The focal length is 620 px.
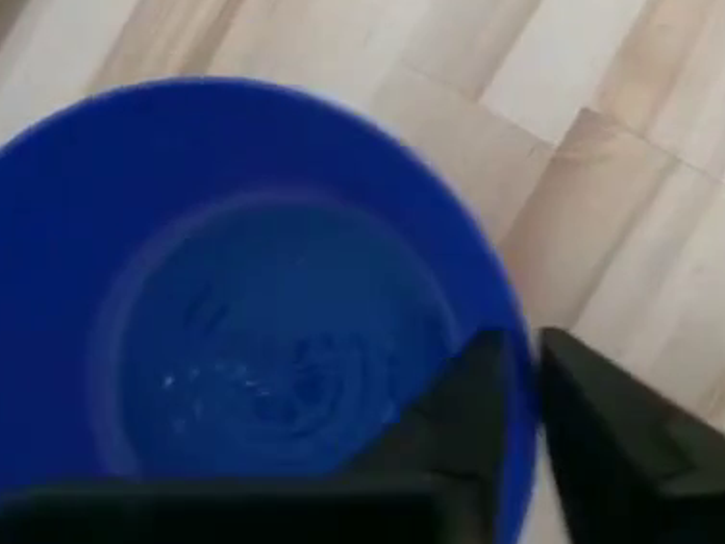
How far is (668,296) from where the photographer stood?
13.3 cm

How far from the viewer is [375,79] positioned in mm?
146

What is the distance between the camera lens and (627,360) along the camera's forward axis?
0.135m

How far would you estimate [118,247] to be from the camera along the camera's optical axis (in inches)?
5.68

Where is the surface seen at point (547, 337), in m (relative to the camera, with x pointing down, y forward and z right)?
(0.011, 0.098, 0.030)

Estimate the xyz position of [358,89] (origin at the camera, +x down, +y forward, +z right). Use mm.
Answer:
(-43, 147, -1)

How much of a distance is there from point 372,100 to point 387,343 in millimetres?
56

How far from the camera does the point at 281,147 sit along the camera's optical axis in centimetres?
12.9

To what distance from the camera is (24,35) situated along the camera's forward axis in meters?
0.163

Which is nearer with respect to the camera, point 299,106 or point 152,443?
point 299,106

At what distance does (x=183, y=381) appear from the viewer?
152mm

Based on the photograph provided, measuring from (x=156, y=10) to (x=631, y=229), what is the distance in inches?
4.89

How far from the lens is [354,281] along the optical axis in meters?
0.142

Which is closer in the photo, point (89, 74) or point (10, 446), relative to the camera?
point (10, 446)

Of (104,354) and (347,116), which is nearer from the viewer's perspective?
(347,116)

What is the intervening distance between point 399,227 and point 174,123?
0.049m

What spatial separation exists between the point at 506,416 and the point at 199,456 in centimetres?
9.3

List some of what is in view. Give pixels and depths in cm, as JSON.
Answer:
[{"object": "dark blue bowl", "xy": [193, 333], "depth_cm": 15.1}]
